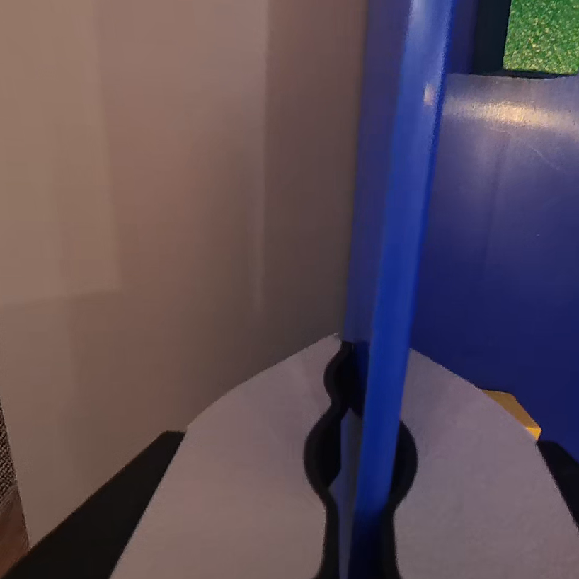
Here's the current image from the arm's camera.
Estimate the camera's range to the point at 91,47.
1. 15.6 centimeters
2. 83.8 centimeters
3. 27.3 centimeters
4. 47.9 centimeters
1
I'd like the distance from the camera to the point at 365,216.
1. 6.3 centimeters
2. 11.0 centimeters
2
what's the real distance the point at 219,45 to the point at 91,47
(Unit: centimetres)
3.0 centimeters
Depth to the point at 106,489, please.
1. 16.9 centimeters
2. 8.4 centimeters
2
Please estimate how far the point at 223,358 lies from the point at 306,181.
1. 2.9 centimeters
2. 5.8 centimeters
2
